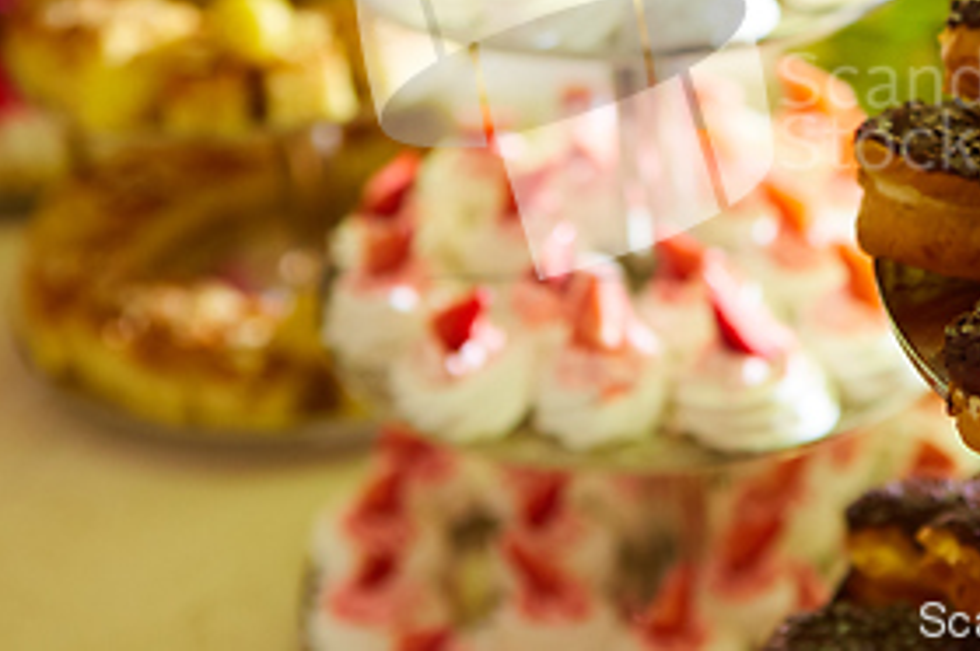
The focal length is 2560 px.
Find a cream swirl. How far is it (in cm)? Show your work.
Pixel: (467, 376)
Edge pixels: (404, 418), (523, 337)
Size in the image = √((523 - 404)² + (418 - 337)²) = 144 px
Physical size ≈ 5.7 cm
Distance from the camera = focal length × physical size / size in the image = 2560 × 5.7 / 144 = 101.3 cm
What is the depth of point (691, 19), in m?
0.944
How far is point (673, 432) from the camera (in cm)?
100.1
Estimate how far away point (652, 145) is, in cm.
109.6
